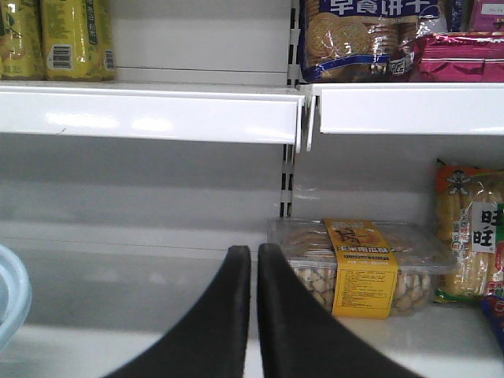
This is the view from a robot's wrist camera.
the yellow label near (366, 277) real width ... 73 millimetres
